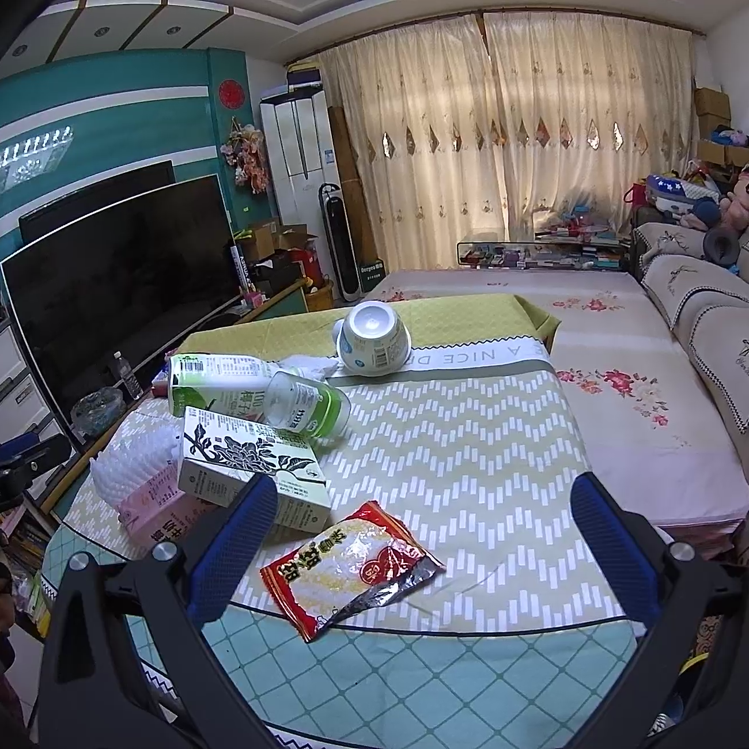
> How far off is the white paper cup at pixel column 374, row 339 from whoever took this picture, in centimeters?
39.6 cm, roughly.
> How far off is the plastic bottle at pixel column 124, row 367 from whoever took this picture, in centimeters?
115.8 cm, roughly.
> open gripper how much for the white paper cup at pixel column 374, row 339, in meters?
Probably around 0.087 m.
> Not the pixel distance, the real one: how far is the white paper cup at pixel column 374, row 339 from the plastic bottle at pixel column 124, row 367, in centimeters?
It's about 148.1 cm.
